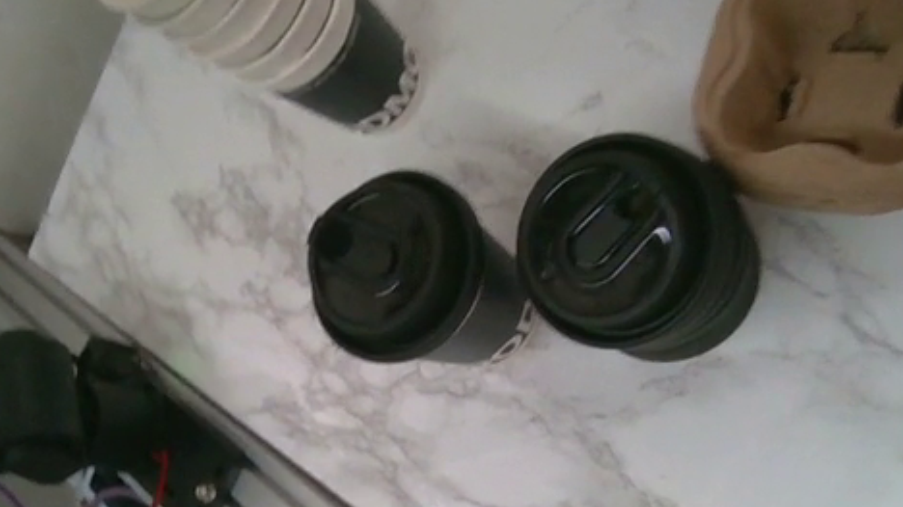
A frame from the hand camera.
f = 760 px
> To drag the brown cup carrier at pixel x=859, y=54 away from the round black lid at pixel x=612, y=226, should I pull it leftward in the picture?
No.
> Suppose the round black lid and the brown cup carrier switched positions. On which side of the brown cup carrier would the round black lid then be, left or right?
Right.
